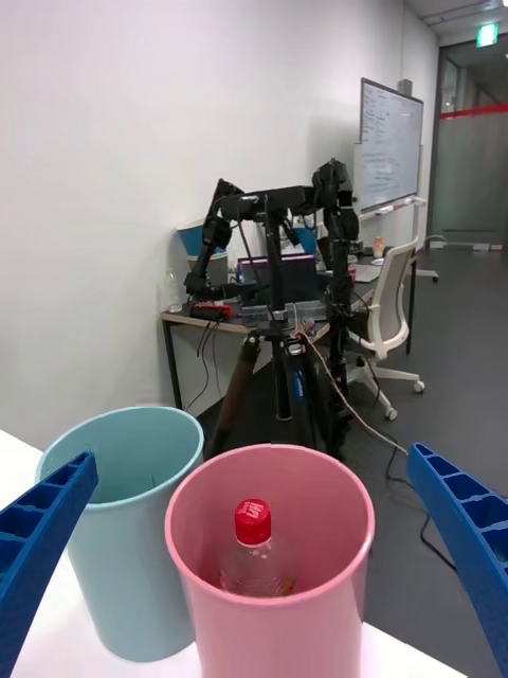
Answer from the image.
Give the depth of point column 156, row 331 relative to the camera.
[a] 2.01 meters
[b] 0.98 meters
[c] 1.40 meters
[a] 2.01 meters
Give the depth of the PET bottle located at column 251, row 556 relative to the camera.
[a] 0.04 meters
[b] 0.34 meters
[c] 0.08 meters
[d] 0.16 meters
[b] 0.34 meters
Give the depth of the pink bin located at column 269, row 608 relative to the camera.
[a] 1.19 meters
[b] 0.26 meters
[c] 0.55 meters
[b] 0.26 meters
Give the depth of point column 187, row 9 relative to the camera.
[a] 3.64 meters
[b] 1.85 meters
[b] 1.85 meters
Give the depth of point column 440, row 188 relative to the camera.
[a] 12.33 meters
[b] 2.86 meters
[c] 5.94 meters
[c] 5.94 meters
